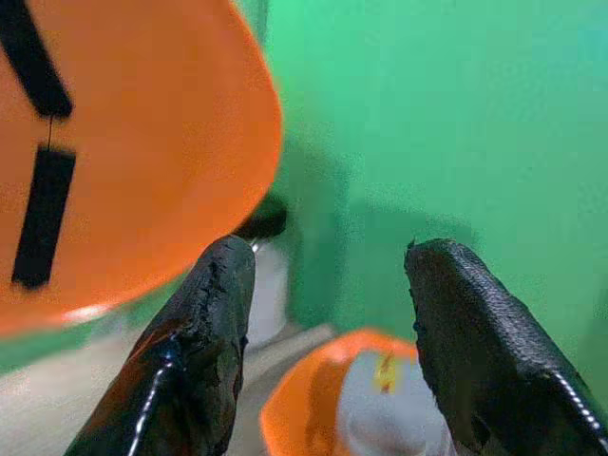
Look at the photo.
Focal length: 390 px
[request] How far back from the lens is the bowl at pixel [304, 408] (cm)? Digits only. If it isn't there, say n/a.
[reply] 33.2
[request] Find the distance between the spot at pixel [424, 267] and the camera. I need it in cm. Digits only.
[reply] 9.1
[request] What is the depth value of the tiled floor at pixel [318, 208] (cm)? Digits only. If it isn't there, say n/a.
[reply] n/a
